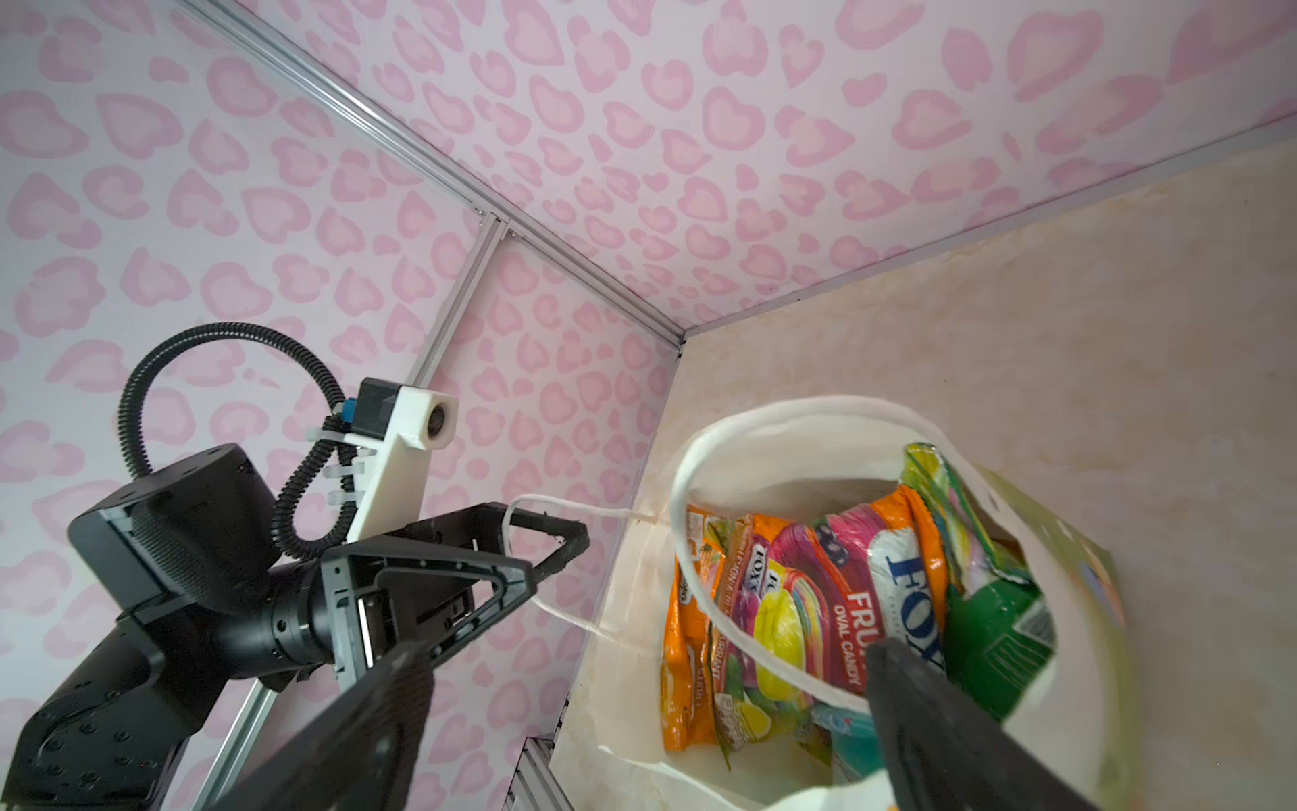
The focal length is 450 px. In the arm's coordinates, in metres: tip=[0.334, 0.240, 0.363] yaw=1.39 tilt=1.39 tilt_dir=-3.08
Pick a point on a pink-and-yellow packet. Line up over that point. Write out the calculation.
Pink-and-yellow packet: pixel (771, 618)
Where the gripper would land: (1144, 810)
Offset right in the image ~ -0.074 m
Offset up in the image ~ 0.072 m
Image right, in the arm's axes = (cos(yaw), sin(yaw)) = (cos(1.39), sin(1.39)) = (0.180, 0.984)
Image up, in the arm's axes = (-sin(yaw), cos(yaw)) = (-0.984, 0.180)
Move = offset right * image right + offset up * image up = -0.074 * (0.180, 0.984) + 0.072 * (-0.984, 0.180) = (-0.084, -0.060) m
Target = tip + move = (0.334, 0.240) + (-0.084, -0.060) = (0.250, 0.180) m
Length of the move = sqrt((-0.084)**2 + (-0.060)**2) = 0.103 m
Already lined up (within 0.02 m)? 0.103 >= 0.02, so no
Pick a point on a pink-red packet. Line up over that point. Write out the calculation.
Pink-red packet: pixel (849, 554)
Where the gripper would land: (1144, 810)
Offset right in the image ~ -0.026 m
Offset up in the image ~ 0.091 m
Image right, in the arm's axes = (cos(yaw), sin(yaw)) = (cos(1.39), sin(1.39)) = (0.180, 0.984)
Image up, in the arm's axes = (-sin(yaw), cos(yaw)) = (-0.984, 0.180)
Move = offset right * image right + offset up * image up = -0.026 * (0.180, 0.984) + 0.091 * (-0.984, 0.180) = (-0.094, -0.009) m
Target = tip + move = (0.334, 0.240) + (-0.094, -0.009) = (0.240, 0.231) m
Length of the move = sqrt((-0.094)**2 + (-0.009)**2) = 0.094 m
Already lined up (within 0.02 m)? 0.094 >= 0.02, so no
